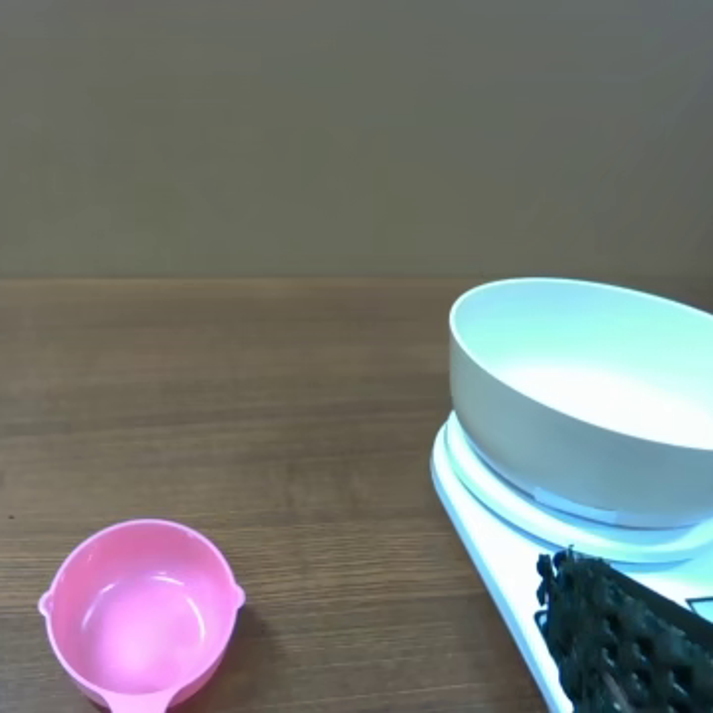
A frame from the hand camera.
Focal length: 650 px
I need to move sideways to line up with the pink scoop, and the move is 2.1 inches left.
The lateral shift required before the jaws line up with the bowl @ x=638, y=412 is 8.6 inches right.
Compared with the jaws, the scale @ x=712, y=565 is off to the right.
Seen from the camera, the scale lies at a depth of 11.8 inches.
